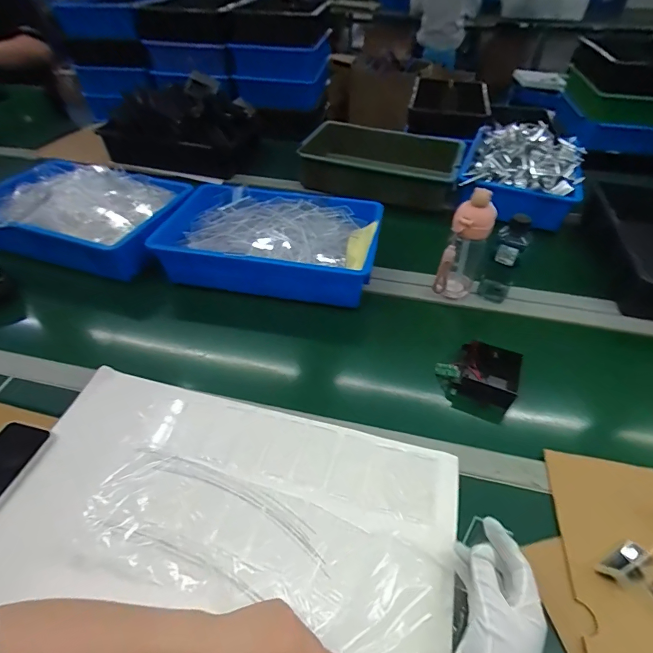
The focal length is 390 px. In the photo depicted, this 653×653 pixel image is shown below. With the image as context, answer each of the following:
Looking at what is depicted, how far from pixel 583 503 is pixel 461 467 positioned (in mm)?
151

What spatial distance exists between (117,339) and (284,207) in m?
1.961

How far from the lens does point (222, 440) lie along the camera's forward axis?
0.535 meters

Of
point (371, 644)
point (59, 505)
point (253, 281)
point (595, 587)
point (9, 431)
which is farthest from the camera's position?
point (253, 281)

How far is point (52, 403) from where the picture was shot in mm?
611

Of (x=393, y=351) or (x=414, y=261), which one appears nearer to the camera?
(x=393, y=351)

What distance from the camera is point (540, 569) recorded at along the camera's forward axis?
42.5 cm

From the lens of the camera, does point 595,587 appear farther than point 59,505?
No

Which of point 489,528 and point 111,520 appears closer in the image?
point 489,528

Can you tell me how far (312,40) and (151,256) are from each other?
1283 millimetres

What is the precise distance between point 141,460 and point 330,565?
0.919ft

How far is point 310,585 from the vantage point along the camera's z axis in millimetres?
421

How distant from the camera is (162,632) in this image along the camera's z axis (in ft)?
1.212

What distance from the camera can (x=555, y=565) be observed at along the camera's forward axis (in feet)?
1.410

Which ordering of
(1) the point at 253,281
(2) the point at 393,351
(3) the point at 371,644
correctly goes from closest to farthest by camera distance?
(3) the point at 371,644
(1) the point at 253,281
(2) the point at 393,351

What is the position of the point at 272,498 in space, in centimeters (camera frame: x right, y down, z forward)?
(-6.8, 21.6, 48.8)

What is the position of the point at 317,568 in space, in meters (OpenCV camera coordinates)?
(-0.009, 0.269, 0.432)

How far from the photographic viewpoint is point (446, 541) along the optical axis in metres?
0.441

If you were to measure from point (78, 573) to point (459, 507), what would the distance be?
0.446 meters

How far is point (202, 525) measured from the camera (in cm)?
47.0

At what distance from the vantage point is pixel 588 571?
0.432 m

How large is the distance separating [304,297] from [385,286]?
16.1 cm

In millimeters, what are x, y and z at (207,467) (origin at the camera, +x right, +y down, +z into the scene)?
(-158, 187, 516)
